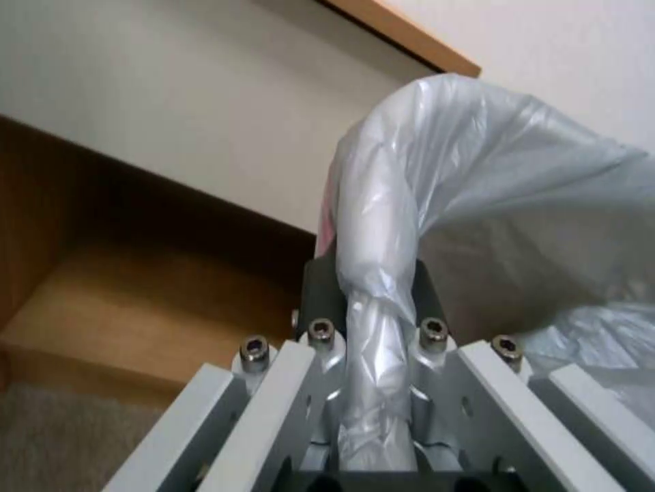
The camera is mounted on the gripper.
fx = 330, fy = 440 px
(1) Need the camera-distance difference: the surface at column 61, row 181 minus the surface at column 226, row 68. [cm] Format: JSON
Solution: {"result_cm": 16.5}
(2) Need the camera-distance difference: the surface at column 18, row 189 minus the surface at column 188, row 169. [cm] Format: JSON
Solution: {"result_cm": 6.6}
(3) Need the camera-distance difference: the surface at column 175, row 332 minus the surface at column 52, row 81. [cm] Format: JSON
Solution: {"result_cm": 21.5}
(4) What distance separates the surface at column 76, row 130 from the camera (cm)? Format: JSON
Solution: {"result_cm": 26.1}
